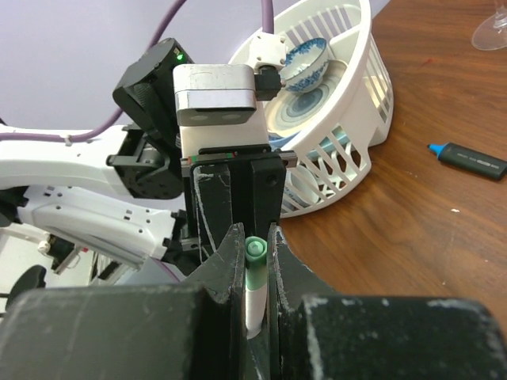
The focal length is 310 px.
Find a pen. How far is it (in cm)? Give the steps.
Location: (455, 154)
Edges: (463, 168), (470, 149)
Apparent size = sqrt((470 - 463)^2 + (168 - 149)^2) = 20 px
Physical size ≈ 2.5 cm
Depth = focal length * physical size / apparent size = 310 * 2.5 / 20 = 38.8 cm
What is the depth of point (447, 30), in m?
0.516
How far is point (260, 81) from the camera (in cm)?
16.8
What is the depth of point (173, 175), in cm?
29.4
